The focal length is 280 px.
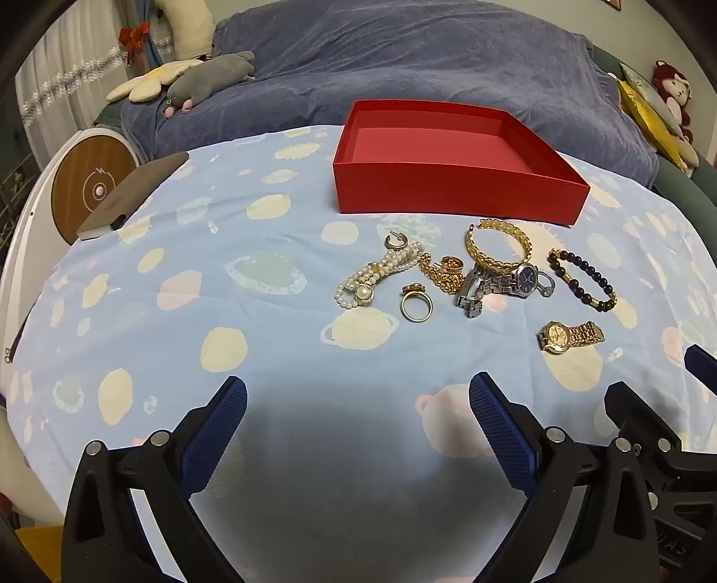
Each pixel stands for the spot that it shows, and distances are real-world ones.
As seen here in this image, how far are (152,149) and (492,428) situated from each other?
1.31 m

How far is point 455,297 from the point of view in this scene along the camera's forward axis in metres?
0.18

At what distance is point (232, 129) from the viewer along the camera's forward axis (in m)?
0.74

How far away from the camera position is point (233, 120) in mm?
721

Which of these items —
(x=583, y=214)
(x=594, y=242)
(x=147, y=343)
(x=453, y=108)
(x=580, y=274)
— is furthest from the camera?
(x=453, y=108)

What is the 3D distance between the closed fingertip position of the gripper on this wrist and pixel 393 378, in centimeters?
2.5

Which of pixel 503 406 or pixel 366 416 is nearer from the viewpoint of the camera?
pixel 503 406

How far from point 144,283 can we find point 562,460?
30.4 centimetres

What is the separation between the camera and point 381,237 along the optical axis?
21.4cm

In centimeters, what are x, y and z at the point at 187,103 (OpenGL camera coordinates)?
(-67.0, 76.7, -71.3)

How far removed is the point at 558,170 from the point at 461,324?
23.1cm

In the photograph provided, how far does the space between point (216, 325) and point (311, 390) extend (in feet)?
0.27

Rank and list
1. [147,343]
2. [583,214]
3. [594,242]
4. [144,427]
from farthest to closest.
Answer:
1. [583,214]
2. [594,242]
3. [147,343]
4. [144,427]

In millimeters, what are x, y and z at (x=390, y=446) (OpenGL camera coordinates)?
(15, -72, -124)

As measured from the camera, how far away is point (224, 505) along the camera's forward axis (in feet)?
0.34

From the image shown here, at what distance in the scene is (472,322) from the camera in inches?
6.47

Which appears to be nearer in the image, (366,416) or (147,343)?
(366,416)

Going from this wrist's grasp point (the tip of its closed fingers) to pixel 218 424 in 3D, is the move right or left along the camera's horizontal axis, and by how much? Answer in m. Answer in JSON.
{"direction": "left", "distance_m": 0.049}

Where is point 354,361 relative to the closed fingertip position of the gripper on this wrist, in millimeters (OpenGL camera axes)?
(-3, 1, -23)

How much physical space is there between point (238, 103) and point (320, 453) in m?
1.02

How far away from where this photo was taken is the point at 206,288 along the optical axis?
193 mm

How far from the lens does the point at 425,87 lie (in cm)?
63.6

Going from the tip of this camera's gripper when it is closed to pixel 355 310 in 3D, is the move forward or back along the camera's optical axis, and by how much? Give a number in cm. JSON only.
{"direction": "forward", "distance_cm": 4.4}

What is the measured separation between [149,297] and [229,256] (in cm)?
8.4

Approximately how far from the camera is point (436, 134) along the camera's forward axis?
0.35 metres

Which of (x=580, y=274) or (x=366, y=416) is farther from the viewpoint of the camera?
(x=580, y=274)

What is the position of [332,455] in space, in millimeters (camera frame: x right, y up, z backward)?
(-14, -76, -122)
